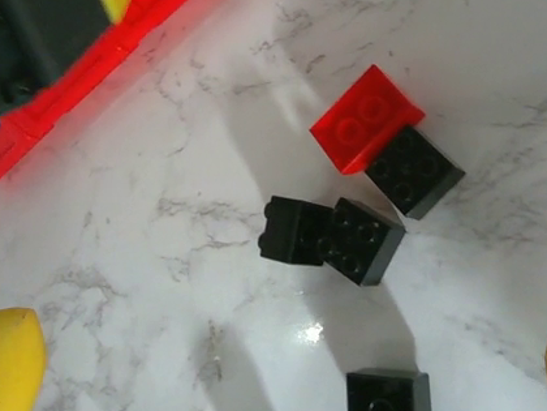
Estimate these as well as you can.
### is the red brick at pixel [365, 118] right of the gripper?
1) No 2) Yes
2)

### Keeping the black brick at pixel [413, 170] still, would the gripper need to go left to be in line with it?
1) Yes 2) No
2)

